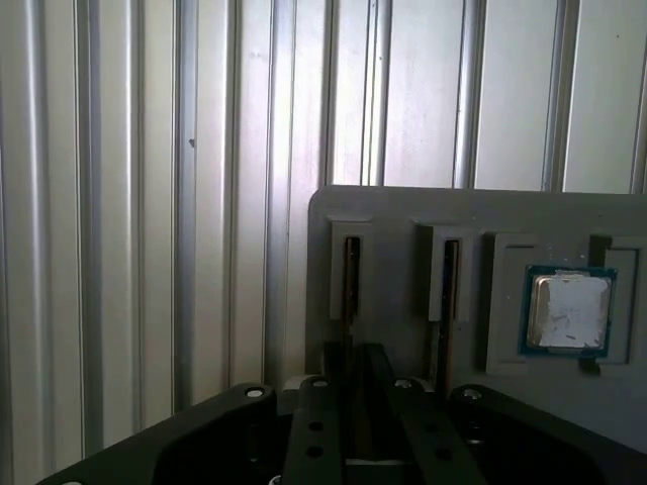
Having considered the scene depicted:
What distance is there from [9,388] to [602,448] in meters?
0.22

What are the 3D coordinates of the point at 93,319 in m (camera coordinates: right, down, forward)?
(-0.101, 0.032, 0.173)

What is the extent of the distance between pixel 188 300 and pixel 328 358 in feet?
0.22

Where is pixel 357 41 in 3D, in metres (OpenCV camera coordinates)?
(0.014, -0.085, 0.164)

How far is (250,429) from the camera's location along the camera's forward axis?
105mm

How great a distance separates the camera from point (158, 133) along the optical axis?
6.54 inches

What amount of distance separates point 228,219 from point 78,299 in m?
0.07

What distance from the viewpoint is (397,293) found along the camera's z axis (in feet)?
0.54

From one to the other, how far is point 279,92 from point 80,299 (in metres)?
0.12

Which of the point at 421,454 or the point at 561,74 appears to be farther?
the point at 561,74

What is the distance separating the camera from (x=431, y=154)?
0.554 ft

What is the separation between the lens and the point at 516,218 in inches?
6.38

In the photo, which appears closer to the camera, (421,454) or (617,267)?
(421,454)

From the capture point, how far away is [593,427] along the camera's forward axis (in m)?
0.17

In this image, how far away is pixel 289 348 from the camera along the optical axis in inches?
6.88

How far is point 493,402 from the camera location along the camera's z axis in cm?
11.3

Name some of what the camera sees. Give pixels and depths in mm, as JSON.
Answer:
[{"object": "ram", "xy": [351, 278], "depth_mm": 150}, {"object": "grey parts tray", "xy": [404, 212], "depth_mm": 162}, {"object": "processor chip", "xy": [568, 312], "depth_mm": 157}]
